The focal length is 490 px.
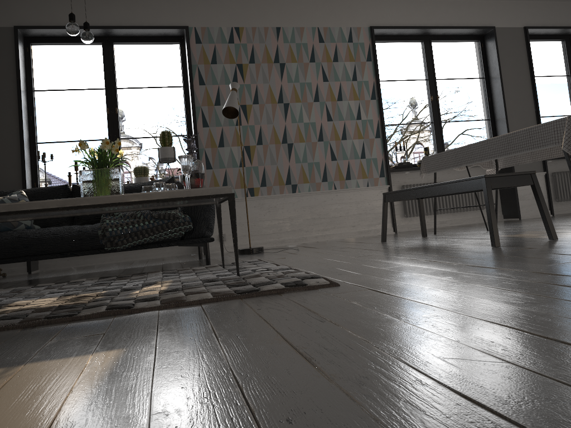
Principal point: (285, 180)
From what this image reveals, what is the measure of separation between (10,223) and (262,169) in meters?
2.73

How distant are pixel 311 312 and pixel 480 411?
86 cm

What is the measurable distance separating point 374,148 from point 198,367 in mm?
5288

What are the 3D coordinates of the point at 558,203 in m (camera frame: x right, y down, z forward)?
(3.88, 0.32, 7.01)

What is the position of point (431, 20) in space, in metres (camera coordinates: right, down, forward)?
(1.93, -2.10, 6.49)

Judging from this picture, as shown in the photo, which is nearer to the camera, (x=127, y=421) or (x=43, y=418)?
(x=127, y=421)

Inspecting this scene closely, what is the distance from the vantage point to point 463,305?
55.6 inches

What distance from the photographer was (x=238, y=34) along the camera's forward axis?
19.2 feet

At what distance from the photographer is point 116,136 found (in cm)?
560

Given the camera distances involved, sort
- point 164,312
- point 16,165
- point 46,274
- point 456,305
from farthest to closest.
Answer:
point 16,165 > point 46,274 > point 164,312 > point 456,305

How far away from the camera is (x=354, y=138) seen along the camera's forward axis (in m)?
6.06

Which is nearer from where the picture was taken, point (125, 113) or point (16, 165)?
point (16, 165)

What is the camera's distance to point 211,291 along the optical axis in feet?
6.86

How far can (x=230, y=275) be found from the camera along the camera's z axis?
107 inches

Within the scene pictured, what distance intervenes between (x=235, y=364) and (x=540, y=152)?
430 centimetres

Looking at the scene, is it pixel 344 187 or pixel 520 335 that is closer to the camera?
pixel 520 335

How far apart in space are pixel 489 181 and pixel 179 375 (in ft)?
8.70

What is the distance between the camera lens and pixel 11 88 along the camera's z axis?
520cm

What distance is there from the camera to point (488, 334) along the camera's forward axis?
3.56 ft

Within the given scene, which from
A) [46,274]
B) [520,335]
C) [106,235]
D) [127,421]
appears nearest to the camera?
[127,421]

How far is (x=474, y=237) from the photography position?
4.04 metres

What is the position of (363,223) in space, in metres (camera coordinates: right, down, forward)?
(0.95, 0.52, 5.98)

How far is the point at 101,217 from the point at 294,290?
8.92 feet
